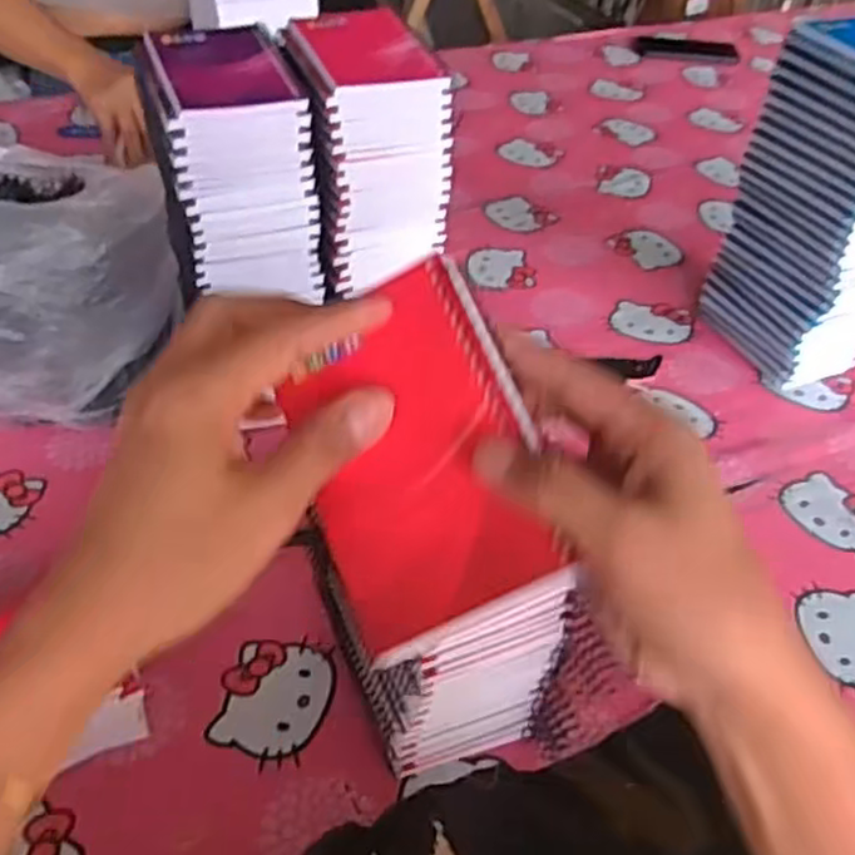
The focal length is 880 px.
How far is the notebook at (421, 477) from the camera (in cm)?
31.8
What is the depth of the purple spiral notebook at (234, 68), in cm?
59.0
